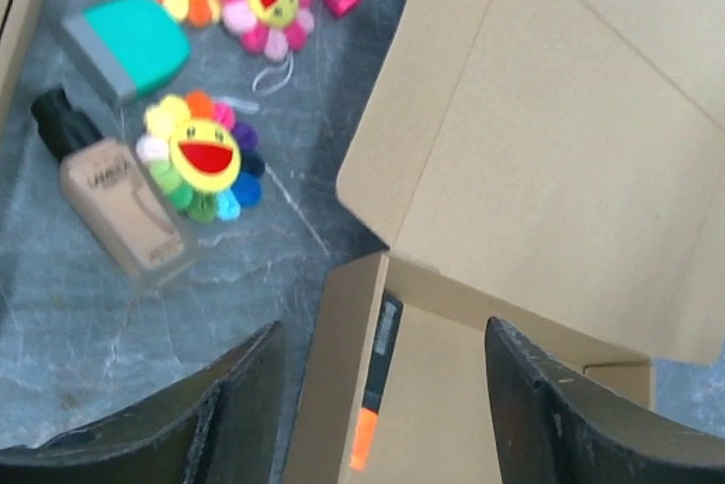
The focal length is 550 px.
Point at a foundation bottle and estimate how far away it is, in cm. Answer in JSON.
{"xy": [104, 180], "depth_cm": 24.5}
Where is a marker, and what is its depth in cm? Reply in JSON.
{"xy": [391, 307], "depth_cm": 34.6}
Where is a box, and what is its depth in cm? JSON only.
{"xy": [547, 169], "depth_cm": 34.1}
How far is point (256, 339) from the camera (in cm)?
12.9
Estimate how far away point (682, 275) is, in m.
0.415
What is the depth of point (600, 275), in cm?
37.5
